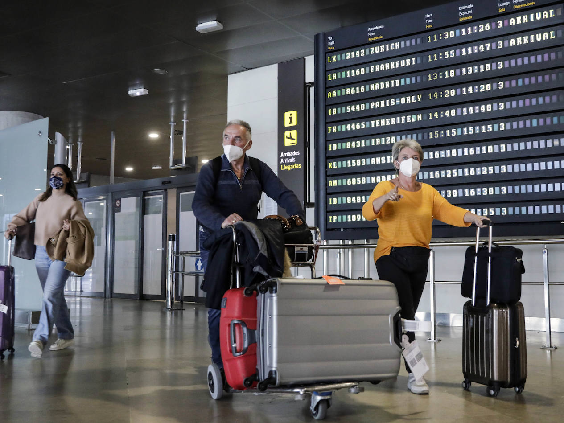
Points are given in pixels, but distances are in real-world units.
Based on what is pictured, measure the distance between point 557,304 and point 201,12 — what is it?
5.20 meters

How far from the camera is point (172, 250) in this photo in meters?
10.1

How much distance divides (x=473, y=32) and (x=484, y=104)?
74 centimetres

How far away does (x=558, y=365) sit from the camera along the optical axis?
4221 millimetres

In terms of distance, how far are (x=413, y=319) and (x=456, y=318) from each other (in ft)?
12.0

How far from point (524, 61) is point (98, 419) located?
473cm

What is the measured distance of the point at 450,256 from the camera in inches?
260

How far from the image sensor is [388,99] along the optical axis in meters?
6.00

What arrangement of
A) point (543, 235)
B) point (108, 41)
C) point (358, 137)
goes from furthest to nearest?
point (108, 41)
point (358, 137)
point (543, 235)

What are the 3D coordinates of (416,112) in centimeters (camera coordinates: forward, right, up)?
(582, 140, 102)

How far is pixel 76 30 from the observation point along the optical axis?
7.26 m

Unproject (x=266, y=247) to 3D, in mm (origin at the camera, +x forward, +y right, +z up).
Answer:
(2785, -78, -179)

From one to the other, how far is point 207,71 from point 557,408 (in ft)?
23.6

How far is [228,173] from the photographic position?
11.3ft

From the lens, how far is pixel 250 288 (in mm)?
2715

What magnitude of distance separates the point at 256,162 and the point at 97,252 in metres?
11.1

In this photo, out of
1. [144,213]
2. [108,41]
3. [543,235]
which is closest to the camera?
[543,235]

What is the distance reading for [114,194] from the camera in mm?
13214

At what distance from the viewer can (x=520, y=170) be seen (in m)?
5.23

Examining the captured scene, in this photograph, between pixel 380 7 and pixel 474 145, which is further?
pixel 380 7

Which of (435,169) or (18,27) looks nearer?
(435,169)

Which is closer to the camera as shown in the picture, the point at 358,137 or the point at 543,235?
the point at 543,235

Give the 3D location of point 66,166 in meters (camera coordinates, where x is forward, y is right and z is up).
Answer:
(5.35, -2.06, 0.43)
